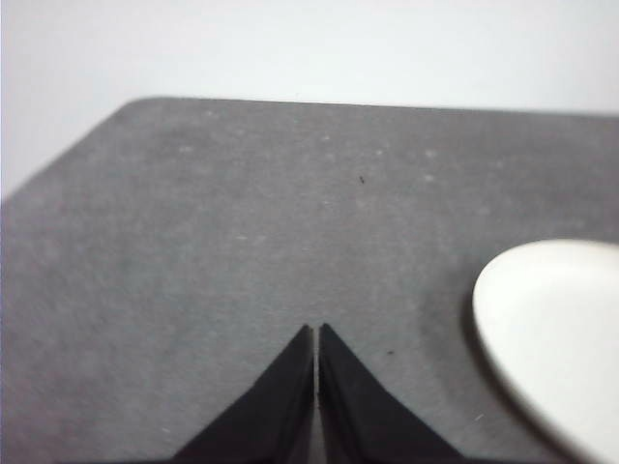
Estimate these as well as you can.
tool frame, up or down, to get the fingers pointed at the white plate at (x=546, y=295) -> down
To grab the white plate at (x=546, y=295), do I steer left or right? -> right
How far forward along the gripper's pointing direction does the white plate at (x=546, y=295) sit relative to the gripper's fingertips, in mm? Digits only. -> 179
